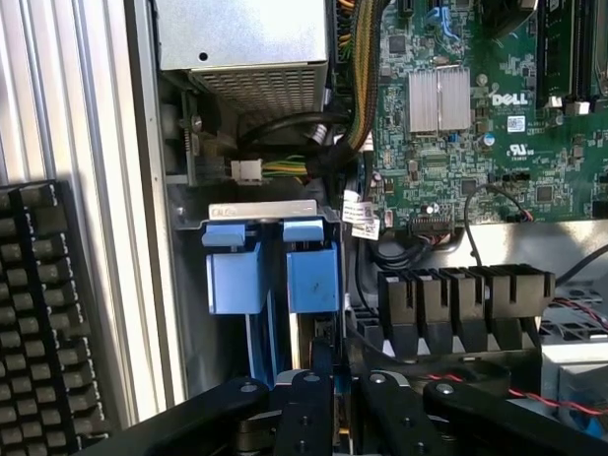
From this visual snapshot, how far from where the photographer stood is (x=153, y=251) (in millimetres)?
149

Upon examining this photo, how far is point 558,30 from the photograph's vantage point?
10.39 inches

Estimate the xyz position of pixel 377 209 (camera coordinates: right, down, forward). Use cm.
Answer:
(5.7, -1.4, 29.9)

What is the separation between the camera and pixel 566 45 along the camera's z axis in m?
0.259

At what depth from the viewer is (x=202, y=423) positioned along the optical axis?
87 millimetres

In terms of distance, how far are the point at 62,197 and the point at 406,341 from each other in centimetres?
27.8

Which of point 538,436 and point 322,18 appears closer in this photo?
point 538,436

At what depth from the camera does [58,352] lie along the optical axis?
0.993 ft

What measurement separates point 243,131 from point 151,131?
0.095 meters

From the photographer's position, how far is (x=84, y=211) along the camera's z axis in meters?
0.324

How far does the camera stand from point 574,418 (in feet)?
0.645

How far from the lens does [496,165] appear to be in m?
0.292

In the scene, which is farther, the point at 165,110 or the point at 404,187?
the point at 404,187

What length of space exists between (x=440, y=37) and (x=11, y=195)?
339mm

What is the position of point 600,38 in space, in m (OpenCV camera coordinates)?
(0.214, -0.137, 0.276)

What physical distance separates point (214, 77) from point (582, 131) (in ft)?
0.918

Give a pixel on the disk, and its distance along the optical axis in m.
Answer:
(313, 279), 0.164 m

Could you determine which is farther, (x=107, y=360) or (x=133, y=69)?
(x=107, y=360)
